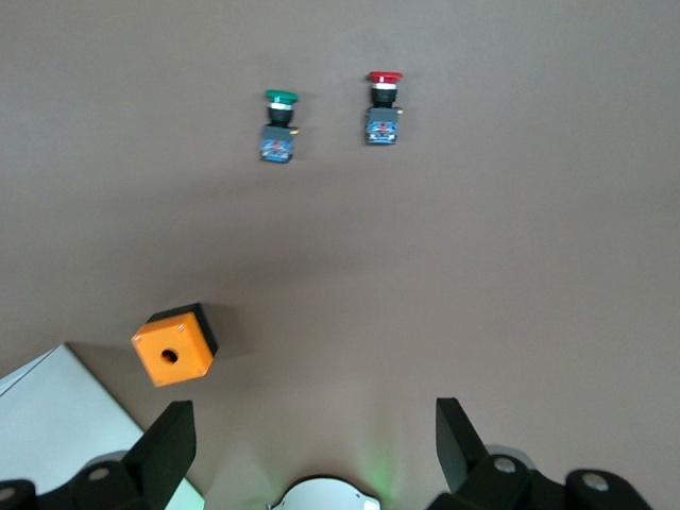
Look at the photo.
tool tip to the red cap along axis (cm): 32
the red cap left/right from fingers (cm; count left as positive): -6
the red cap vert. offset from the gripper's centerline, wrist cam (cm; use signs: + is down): -22
